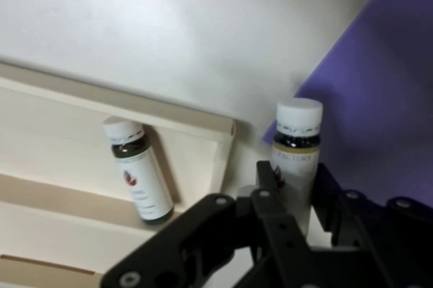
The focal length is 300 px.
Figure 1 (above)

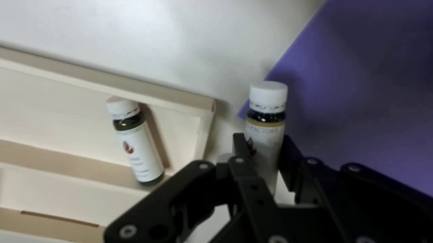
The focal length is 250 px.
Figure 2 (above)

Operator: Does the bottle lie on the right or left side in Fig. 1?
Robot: left
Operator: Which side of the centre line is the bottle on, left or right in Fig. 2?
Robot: left
